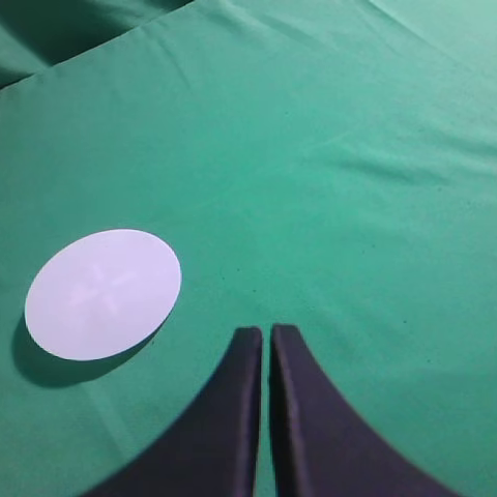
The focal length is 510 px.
Question: Looking at the plate located at x=101, y=295, how wide is it (cm)? Number only.
Answer: 11.7

Question: what depth is the plate located at x=101, y=295 at
[cm] Number only.
Answer: 38.7

